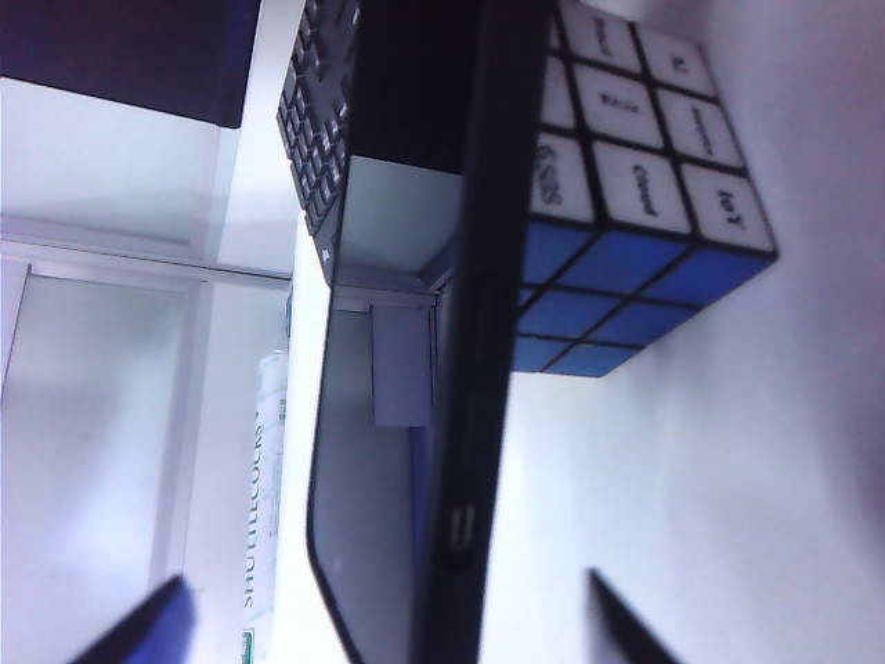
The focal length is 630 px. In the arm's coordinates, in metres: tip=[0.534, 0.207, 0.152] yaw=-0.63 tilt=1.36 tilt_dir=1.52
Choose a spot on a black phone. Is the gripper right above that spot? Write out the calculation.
Black phone: pixel (468, 346)
Where the gripper would land: (743, 589)
Gap right in the picture ~ 0.035 m (as if seen from straight overhead; perspective puts the point's pixel left of the landing spot)
Gap up in the picture ~ 0.025 m
Picture right, in the arm's axes = (cos(yaw), sin(yaw)) = (cos(-0.63), sin(-0.63)) = (0.808, -0.589)
Picture up, in the arm's axes = (-sin(yaw), cos(yaw)) = (0.589, 0.808)
Move = gap right * picture right + gap up * picture up = 0.035 * (0.808, -0.589) + 0.025 * (0.589, 0.808) = (0.043, 0.000) m
Target = tip + move = (0.534, 0.207) + (0.043, 0.000) = (0.577, 0.207) m
Distance to move = sqrt(0.043**2 + 0.000**2) = 0.043 m
Lined up (within 0.02 m)? 0.043 >= 0.02, so no
